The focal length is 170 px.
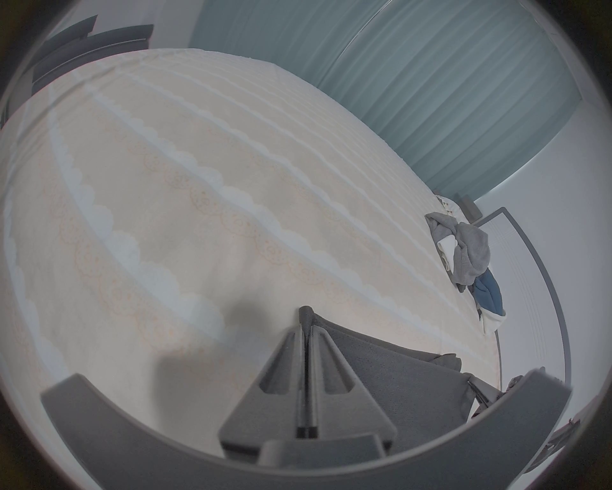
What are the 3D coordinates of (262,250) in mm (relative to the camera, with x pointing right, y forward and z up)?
(-28, 108, -3)

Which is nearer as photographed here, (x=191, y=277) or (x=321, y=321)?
(x=191, y=277)

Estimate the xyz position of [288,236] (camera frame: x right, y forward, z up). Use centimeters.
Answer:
(-1.2, 12.5, 0.7)

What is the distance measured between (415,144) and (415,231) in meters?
1.259

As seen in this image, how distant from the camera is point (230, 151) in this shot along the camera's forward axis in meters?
0.135

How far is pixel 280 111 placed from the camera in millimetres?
248

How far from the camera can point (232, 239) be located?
0.100 m

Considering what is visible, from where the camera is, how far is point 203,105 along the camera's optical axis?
15.0cm

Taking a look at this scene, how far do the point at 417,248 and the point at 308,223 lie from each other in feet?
0.759

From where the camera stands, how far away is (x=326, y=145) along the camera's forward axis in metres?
0.262

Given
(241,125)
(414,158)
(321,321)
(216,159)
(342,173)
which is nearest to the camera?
(321,321)

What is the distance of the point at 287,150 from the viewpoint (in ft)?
0.605

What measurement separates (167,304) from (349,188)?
23.0cm

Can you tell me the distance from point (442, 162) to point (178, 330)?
1711 millimetres

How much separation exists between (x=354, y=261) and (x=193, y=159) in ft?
0.545

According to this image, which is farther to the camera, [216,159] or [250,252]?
[216,159]

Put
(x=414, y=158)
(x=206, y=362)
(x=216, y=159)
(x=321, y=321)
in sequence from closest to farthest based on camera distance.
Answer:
(x=206, y=362), (x=321, y=321), (x=216, y=159), (x=414, y=158)

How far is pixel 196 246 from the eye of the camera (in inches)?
3.37

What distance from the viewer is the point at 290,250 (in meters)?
0.119

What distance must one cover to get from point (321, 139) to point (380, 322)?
0.967 ft

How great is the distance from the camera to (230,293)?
0.278 feet

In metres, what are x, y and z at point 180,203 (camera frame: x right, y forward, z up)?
(-0.081, 0.091, 0.027)

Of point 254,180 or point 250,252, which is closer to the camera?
point 250,252
